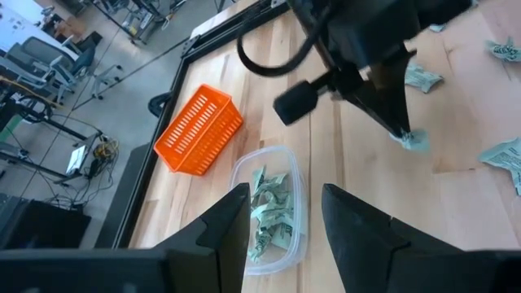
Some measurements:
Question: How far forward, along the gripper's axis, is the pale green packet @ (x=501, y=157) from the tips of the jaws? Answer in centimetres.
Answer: 12

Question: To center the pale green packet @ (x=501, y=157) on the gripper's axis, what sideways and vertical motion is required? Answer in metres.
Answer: right 0.20 and down 0.03

